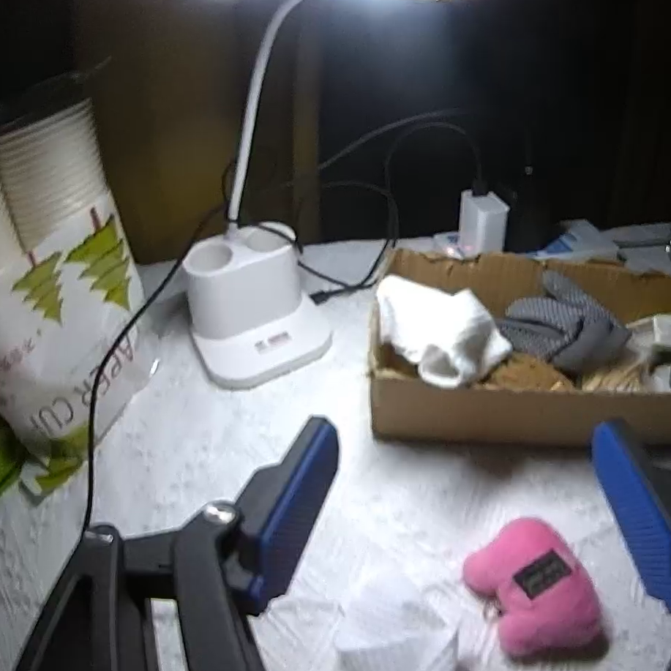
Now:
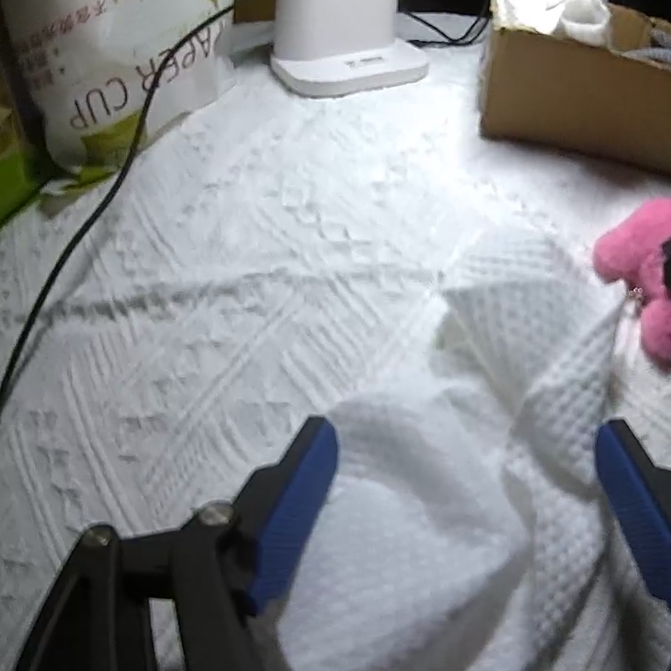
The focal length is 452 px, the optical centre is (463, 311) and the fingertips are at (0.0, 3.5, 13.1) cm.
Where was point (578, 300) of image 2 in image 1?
[427, 645]
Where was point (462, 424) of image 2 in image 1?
out of view
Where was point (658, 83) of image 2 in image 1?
[523, 401]
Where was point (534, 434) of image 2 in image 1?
out of view
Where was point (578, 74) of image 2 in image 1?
[448, 400]
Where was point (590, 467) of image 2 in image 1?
out of view
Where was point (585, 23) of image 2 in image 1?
[444, 377]
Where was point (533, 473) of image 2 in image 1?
out of view
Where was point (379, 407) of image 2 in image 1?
out of view
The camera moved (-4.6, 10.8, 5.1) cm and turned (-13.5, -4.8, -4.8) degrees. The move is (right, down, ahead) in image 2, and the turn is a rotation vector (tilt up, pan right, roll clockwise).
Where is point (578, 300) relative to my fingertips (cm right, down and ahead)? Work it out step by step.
In image 1: (427, 645)
Lens distortion: too large to triangulate
Estimated depth ~ 13.4 cm
Right of the camera = (x - centre x) * depth / focal length = (578 - 463) * 13.4 / 452 = 3.4 cm
Down from the camera = (y - centre y) * depth / focal length = (300 - 311) * 13.4 / 452 = -0.3 cm
Offset = (right, down, depth) - fingertips = (3.4, -0.3, 13.4) - (0.0, 3.5, 13.1) = (3.4, -3.8, 0.3) cm
If I closed now, would that point be between the fingertips? no
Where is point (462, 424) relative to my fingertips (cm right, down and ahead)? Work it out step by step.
In image 1: out of view, so can't triangulate
Estimated depth ~ 12.2 cm
Right of the camera = (x - centre x) * depth / focal length = (462 - 463) * 12.2 / 452 = 0.0 cm
Down from the camera = (y - centre y) * depth / focal length = (424 - 311) * 12.2 / 452 = 3.0 cm
Offset = (right, down, depth) - fingertips = (0.0, 3.0, 12.2) - (0.0, 3.5, 13.1) = (0.0, -0.5, -0.9) cm
If I closed now, would that point be between the fingertips? yes
